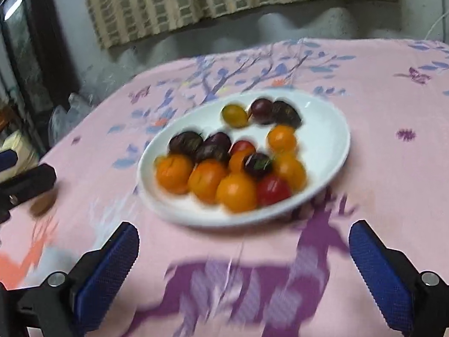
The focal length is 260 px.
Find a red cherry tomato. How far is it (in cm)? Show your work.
Pixel: (272, 189)
Endpoints: (257, 194), (287, 183)
Size in the image = √((287 - 257)² + (194 - 183)²) = 32 px
Physical size ≈ 2.8 cm
Distance from the camera = focal length · physical size / size in the image = 260 · 2.8 / 32 = 22.8 cm
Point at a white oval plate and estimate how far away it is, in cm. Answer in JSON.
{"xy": [322, 135], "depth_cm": 31.2}
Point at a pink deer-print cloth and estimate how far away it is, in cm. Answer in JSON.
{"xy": [215, 323], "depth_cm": 17.1}
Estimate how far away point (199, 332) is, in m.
0.166
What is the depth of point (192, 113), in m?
0.404
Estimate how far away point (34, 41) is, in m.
1.103
